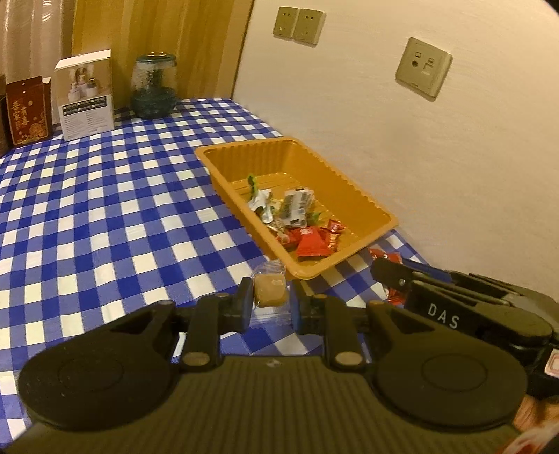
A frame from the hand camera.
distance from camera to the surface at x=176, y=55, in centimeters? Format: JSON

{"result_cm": 60.1}

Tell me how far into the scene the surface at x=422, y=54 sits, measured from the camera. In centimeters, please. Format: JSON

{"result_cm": 31.2}

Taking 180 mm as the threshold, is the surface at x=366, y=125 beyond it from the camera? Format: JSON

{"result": true}

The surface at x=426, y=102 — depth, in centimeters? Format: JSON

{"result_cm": 34.7}

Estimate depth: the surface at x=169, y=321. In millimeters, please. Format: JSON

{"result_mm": 82}

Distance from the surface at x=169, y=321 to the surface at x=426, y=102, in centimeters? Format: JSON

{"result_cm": 45.9}

